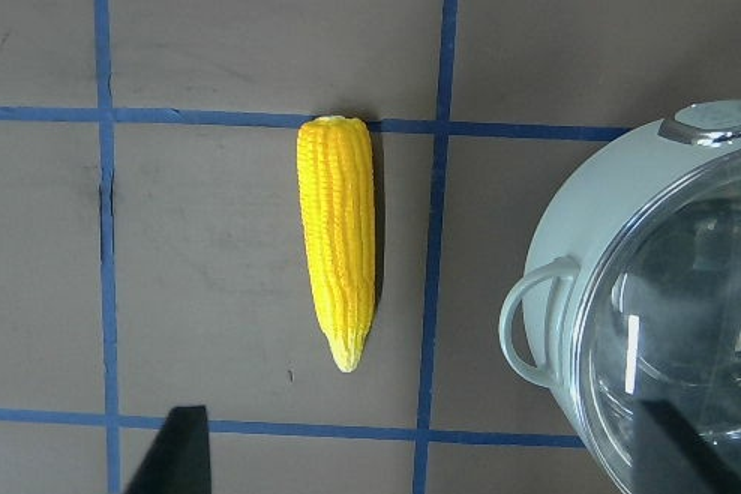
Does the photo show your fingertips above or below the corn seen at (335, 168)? In the photo, the fingertips are below the corn seen at (335, 168).
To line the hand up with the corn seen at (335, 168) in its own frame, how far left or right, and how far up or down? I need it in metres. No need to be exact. Move 0.03 m left and 0.03 m up.
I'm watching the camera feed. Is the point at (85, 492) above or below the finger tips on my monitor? In the shot, the point at (85, 492) is below the finger tips.
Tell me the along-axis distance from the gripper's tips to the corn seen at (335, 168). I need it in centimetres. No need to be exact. That'd be 30 cm.
